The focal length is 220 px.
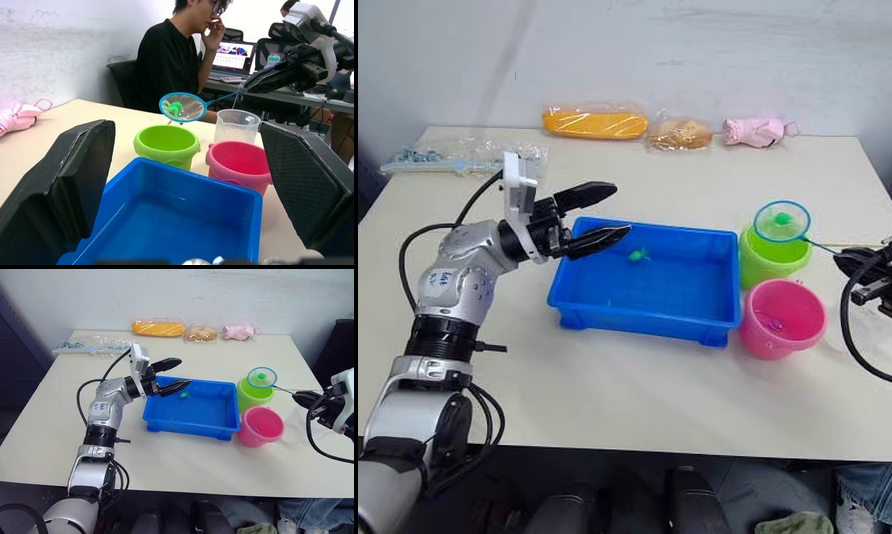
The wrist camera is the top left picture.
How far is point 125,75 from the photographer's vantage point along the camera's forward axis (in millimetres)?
916

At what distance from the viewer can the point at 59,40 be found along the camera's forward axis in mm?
704

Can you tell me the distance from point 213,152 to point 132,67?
74.6 cm

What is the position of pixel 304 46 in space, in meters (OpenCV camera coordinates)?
(0.175, -0.115, 0.290)

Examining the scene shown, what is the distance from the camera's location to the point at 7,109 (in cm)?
53.6

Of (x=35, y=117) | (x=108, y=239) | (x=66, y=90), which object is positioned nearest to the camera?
(x=108, y=239)

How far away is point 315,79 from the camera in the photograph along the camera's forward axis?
27.3 centimetres

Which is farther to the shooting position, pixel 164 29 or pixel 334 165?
pixel 164 29

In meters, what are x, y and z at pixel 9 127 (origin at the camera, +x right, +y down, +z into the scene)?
(-0.397, -0.010, 0.507)

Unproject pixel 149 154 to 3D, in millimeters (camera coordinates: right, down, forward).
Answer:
(-44, 37, 350)

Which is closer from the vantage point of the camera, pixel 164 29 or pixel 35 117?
pixel 35 117

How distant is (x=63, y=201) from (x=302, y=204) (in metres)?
0.074

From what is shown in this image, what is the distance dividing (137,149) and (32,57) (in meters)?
0.517

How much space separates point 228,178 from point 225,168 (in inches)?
0.61

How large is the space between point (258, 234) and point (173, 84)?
0.721 meters

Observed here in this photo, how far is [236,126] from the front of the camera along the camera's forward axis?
15.42 inches

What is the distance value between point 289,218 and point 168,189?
0.263 metres

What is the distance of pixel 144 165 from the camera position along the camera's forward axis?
32.6cm

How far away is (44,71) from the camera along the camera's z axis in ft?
2.209

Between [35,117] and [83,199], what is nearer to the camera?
[83,199]

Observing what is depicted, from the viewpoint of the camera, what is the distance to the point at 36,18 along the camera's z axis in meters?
0.621

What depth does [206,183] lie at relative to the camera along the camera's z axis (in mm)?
304

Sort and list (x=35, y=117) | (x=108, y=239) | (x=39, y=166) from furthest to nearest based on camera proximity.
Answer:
(x=35, y=117) > (x=108, y=239) > (x=39, y=166)
